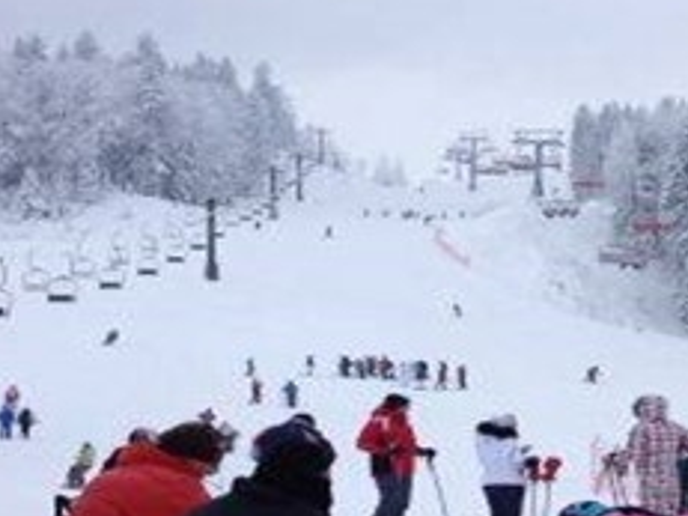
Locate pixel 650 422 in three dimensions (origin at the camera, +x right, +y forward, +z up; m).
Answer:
(2.94, 16.53, -1.58)

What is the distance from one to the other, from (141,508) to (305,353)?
47.9m

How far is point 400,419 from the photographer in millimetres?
17082

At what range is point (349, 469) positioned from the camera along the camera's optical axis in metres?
31.7

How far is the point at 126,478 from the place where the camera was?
270 inches

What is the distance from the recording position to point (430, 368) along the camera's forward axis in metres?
54.8

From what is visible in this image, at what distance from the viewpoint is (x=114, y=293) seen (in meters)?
68.3

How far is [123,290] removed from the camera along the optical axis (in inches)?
2752

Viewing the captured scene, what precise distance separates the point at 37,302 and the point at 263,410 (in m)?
23.1

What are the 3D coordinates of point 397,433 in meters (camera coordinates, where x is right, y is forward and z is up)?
(0.53, 17.05, -1.72)

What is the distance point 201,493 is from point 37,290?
6145 centimetres

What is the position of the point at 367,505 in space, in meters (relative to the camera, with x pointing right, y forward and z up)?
(0.35, 25.58, -3.63)

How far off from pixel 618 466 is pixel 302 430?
1084 centimetres

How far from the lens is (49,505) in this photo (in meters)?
24.6

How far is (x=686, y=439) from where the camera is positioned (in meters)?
16.7

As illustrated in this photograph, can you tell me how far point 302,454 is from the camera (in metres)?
6.17
